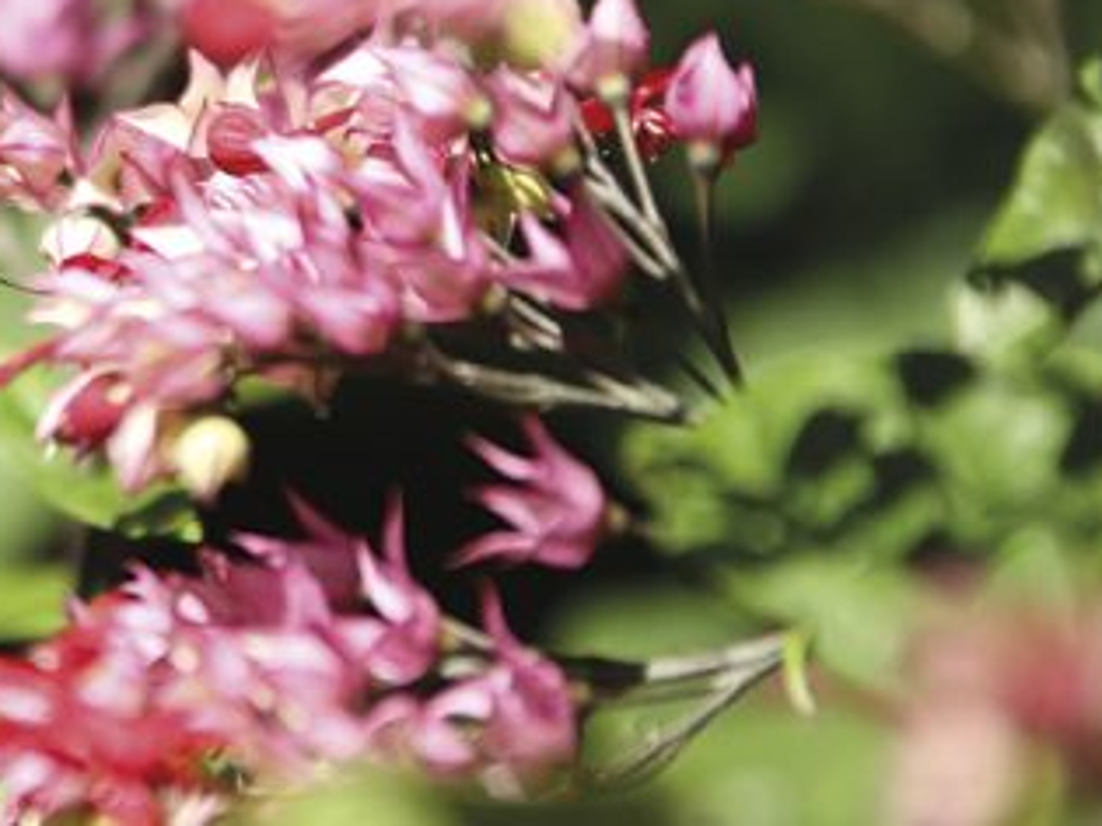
[request] the camera and the pink flower cluster located at (281, 124) less than 300 millimeters apart?
[reply] No.
[request] the camera and the flower stem located at (554, 390) less than 1000 millimeters apart?
[reply] Yes.
[request] the camera and the spot at (998, 327) less than 700 millimeters apart?
[reply] Yes.
